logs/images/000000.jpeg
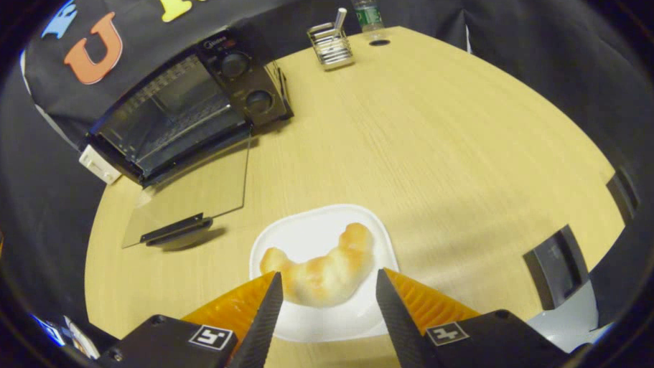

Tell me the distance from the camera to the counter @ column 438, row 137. 0.227 m
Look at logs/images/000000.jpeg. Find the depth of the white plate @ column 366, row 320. 0.144 m
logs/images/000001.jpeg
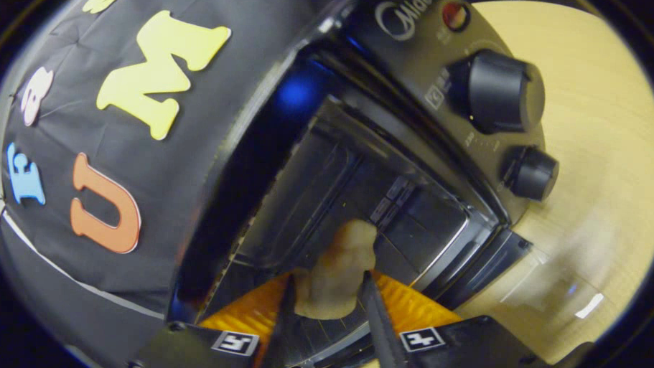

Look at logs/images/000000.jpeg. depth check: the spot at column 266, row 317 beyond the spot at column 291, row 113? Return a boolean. False
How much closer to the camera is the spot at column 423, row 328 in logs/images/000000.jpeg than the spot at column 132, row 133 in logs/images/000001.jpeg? 0.328 m
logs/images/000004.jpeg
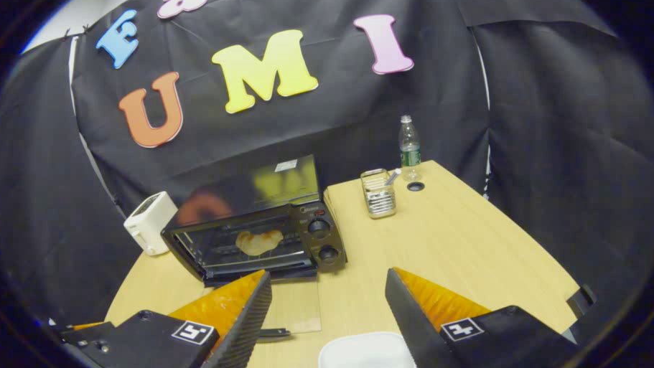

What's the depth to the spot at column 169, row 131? 0.712 m
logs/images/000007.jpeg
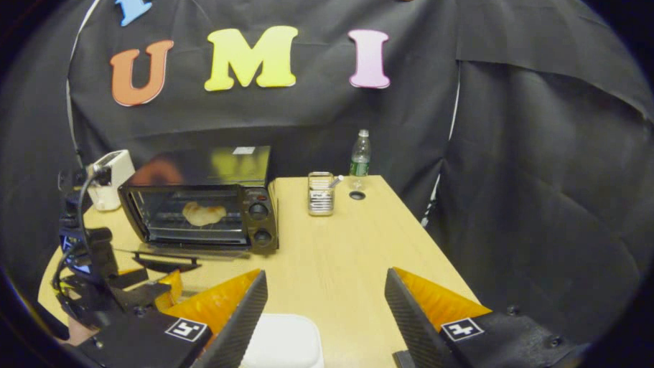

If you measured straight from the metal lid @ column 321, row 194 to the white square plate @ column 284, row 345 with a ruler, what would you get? 0.429 m
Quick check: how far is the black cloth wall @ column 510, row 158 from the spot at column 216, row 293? 0.957 m
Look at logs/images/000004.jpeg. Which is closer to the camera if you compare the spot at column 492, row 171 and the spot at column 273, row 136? The spot at column 273, row 136
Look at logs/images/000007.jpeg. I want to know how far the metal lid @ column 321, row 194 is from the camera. 0.608 m
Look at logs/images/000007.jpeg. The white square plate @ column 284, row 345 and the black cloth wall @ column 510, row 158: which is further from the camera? The black cloth wall
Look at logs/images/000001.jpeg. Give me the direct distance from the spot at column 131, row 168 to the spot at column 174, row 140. 0.155 m
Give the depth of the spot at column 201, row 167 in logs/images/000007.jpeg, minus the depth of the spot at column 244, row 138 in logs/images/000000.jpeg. 0.133 m
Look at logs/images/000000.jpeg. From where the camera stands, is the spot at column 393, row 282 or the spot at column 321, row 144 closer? The spot at column 393, row 282
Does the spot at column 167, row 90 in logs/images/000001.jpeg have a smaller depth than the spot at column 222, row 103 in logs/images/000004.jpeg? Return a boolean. True
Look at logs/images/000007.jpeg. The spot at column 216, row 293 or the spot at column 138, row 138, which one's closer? The spot at column 216, row 293
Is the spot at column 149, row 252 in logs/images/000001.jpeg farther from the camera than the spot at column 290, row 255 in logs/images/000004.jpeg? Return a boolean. True
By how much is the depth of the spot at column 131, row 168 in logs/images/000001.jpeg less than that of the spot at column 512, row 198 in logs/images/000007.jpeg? 0.239 m
